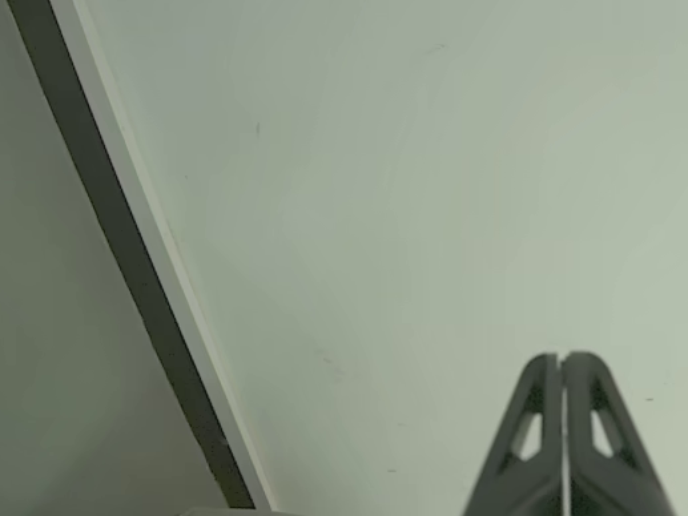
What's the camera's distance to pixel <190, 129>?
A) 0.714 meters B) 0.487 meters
A) 0.714 meters
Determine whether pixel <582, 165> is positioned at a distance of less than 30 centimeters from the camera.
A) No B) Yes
A) No
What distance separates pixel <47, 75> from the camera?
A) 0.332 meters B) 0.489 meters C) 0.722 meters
C) 0.722 meters
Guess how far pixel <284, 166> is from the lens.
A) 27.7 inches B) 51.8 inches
A) 27.7 inches
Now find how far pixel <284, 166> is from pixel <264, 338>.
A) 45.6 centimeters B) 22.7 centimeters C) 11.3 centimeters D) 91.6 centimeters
B) 22.7 centimeters
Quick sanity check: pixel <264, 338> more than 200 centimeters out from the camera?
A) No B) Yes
A) No
